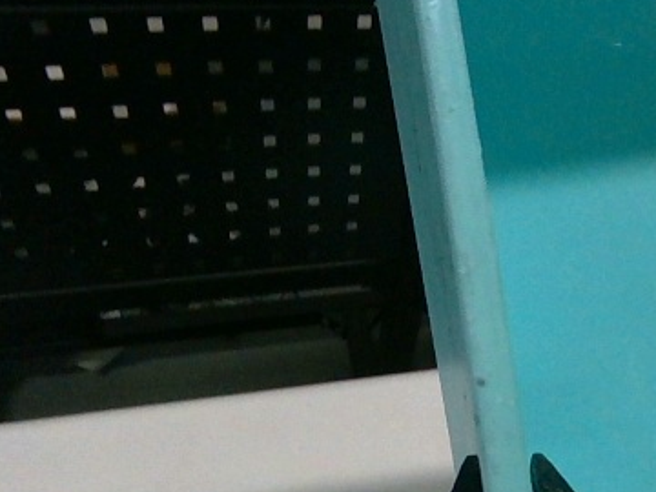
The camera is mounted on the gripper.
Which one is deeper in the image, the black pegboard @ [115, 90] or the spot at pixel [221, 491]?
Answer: black pegboard @ [115, 90]
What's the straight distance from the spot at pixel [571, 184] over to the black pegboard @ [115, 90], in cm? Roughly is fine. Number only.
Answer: 47
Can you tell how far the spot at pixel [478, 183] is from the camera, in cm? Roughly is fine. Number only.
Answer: 6
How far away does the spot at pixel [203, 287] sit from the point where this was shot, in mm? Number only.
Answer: 859
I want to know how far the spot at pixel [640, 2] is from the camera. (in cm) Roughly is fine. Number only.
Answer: 18
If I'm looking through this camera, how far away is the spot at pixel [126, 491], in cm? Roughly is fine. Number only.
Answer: 39
